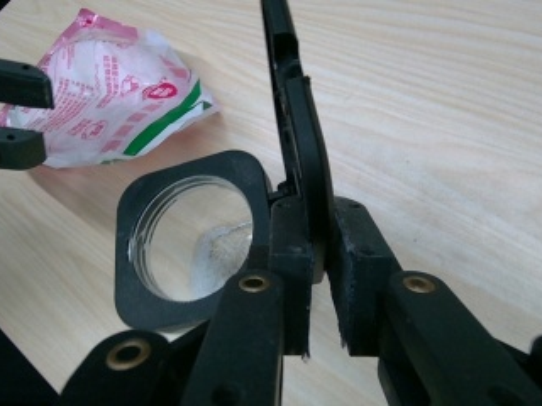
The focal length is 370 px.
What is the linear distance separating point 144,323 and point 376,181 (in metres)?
0.16

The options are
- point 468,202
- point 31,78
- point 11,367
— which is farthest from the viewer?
point 11,367

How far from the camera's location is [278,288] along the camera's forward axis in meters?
0.07

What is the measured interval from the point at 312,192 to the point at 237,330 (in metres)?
0.03

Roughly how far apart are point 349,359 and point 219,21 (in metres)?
0.29

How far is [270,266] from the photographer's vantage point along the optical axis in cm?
7.8

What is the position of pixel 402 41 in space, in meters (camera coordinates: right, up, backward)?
(0.098, 0.120, -0.269)

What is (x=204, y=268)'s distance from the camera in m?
0.24

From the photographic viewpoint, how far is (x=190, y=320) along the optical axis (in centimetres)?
14.0

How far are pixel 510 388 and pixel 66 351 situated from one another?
27.1 centimetres

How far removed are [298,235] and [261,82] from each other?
9.05 inches

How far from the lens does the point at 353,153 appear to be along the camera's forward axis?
0.806ft

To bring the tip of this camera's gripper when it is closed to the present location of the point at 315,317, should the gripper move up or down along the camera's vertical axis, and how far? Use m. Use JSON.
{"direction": "down", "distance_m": 0.060}

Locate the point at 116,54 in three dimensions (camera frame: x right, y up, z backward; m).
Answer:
(-0.112, 0.108, -0.270)

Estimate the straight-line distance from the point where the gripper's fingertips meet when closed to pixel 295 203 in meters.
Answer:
0.01

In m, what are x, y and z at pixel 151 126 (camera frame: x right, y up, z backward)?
(-0.073, 0.047, -0.227)

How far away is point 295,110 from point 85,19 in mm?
333

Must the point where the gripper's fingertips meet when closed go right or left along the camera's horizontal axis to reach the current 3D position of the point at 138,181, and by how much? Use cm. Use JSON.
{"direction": "left", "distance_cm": 7.6}

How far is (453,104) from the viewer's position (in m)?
0.24

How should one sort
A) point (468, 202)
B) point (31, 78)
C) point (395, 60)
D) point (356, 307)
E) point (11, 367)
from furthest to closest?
1. point (11, 367)
2. point (395, 60)
3. point (468, 202)
4. point (31, 78)
5. point (356, 307)

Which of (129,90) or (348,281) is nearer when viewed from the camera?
(348,281)

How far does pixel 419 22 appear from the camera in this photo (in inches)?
10.71

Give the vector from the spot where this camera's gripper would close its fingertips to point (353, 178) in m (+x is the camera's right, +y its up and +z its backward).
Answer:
(0.041, 0.022, -0.127)

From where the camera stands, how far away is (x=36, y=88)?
0.603 ft

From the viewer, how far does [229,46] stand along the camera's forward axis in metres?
0.31

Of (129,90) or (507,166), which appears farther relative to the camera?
(129,90)

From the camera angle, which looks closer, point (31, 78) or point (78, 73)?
point (31, 78)
